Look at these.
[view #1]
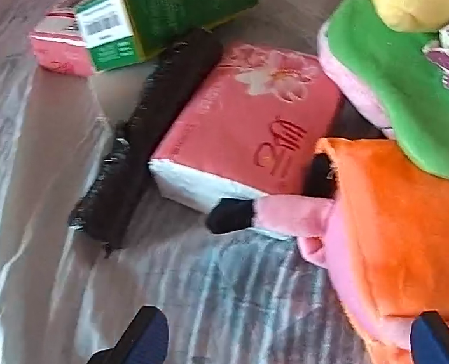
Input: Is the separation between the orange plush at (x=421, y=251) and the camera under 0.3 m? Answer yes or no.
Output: yes
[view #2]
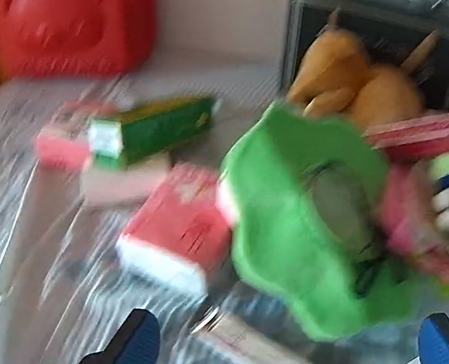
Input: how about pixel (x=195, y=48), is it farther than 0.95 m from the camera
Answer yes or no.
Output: no
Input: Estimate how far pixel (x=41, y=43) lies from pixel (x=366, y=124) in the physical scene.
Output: 0.520 m
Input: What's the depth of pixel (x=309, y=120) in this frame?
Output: 0.349 m
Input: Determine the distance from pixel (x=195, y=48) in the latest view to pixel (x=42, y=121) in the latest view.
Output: 0.317 m
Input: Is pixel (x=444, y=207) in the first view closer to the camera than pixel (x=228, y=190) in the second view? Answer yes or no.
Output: yes
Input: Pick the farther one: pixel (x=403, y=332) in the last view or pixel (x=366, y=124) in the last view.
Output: pixel (x=366, y=124) in the last view
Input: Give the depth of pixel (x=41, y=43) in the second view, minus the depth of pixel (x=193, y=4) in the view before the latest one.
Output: 0.304 m
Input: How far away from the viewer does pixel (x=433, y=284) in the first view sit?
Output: 0.138 m
